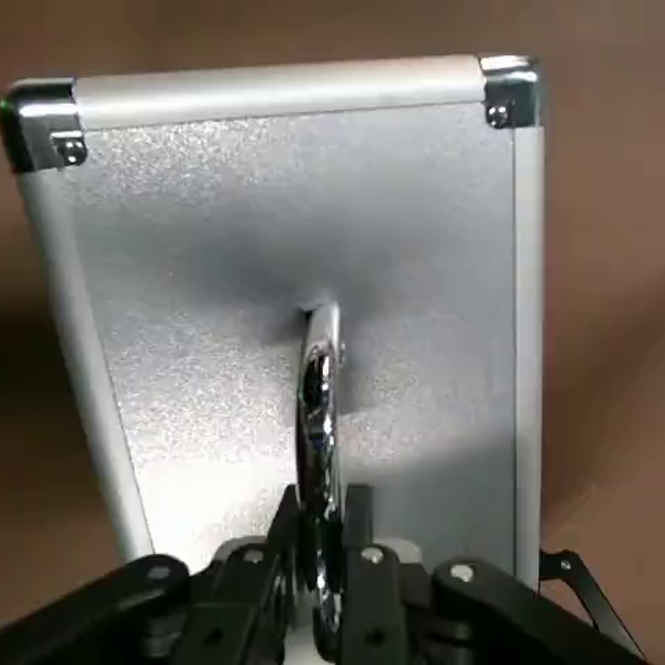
The longest visible dimension of the chrome handle at pixel 320,356 is 0.087 m.
Along the camera's viewing axis, the chrome handle at pixel 320,356 is 0.137 m out.
